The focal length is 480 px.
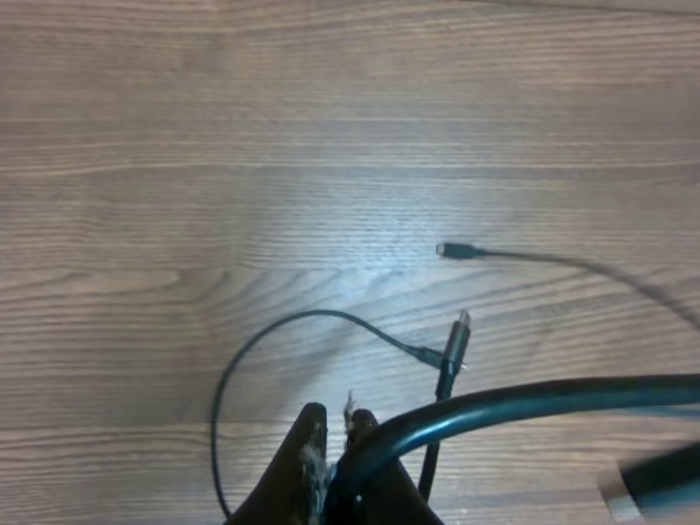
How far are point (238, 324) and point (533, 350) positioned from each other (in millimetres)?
256

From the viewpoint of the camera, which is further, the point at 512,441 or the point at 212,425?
the point at 512,441

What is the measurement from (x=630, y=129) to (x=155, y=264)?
0.45 meters

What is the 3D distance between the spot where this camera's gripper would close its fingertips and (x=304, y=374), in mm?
304

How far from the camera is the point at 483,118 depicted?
1.431 feet

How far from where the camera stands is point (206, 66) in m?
0.41

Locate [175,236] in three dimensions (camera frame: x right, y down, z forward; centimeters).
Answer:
(-14.4, -2.1, 39.0)

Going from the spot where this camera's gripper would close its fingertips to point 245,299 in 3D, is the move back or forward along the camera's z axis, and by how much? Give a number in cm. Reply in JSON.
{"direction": "forward", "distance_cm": 29.7}

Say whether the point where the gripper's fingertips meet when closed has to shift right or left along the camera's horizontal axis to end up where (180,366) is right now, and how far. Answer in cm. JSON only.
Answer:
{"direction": "left", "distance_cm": 13.5}

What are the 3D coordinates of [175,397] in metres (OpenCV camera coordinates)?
(-0.140, 0.108, 0.377)

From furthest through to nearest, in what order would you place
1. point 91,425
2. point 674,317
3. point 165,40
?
1. point 674,317
2. point 165,40
3. point 91,425

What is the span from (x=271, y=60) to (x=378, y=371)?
11.25 inches

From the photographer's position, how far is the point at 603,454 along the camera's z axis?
417 mm

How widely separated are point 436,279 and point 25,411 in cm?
34.7

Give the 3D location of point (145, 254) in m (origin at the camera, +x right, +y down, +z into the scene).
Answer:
(-0.168, -0.007, 0.386)

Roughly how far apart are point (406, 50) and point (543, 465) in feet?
1.28

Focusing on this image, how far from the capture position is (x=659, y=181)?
453 millimetres

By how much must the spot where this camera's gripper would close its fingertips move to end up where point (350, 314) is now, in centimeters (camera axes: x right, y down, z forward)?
(0.3, 1.0, 30.7)

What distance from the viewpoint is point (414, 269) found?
0.41m

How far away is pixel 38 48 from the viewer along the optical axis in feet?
1.29

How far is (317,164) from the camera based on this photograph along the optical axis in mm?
412

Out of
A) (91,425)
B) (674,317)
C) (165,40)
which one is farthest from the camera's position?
(674,317)

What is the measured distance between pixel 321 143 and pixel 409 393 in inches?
8.94

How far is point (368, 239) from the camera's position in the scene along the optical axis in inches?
16.16

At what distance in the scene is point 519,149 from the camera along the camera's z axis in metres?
0.44

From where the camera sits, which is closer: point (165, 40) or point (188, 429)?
point (188, 429)

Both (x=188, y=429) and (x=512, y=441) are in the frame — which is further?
(x=512, y=441)
